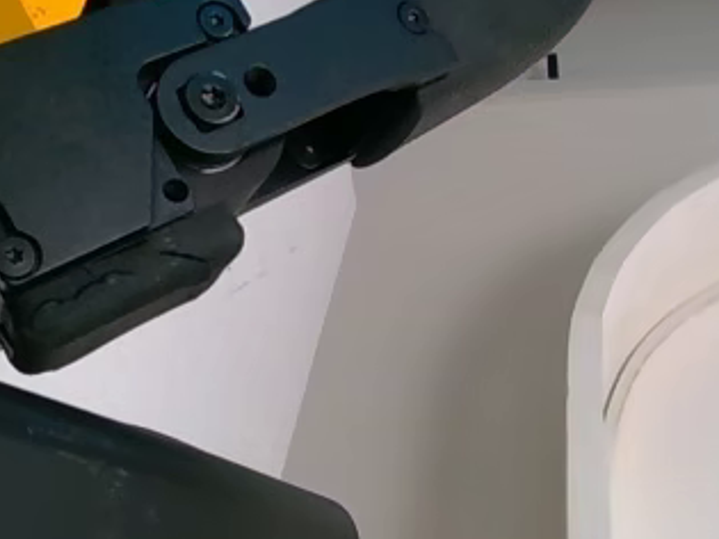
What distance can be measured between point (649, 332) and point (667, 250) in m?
0.077

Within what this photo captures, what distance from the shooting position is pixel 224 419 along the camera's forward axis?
2.213ft

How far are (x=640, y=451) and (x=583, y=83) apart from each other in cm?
53.4

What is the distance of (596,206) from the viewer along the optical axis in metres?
0.975

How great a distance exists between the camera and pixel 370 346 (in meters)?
0.894

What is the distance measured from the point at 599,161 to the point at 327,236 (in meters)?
0.322

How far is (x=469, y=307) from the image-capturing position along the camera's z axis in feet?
2.982

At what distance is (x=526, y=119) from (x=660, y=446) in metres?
0.472

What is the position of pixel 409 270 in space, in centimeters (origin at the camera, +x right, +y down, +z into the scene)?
(5.1, 0.1, 95.8)

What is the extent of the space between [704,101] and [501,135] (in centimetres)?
23.0

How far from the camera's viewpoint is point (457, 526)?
0.738 metres

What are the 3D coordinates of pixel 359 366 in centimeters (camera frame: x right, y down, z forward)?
(-0.1, 9.5, 87.9)

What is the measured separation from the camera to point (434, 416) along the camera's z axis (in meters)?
0.820

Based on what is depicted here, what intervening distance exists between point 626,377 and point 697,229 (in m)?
0.158

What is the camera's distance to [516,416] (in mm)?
804

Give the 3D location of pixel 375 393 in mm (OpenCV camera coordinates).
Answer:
(14, 118, 852)

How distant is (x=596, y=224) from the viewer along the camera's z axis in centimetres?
95.6

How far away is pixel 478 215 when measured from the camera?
99.8 cm
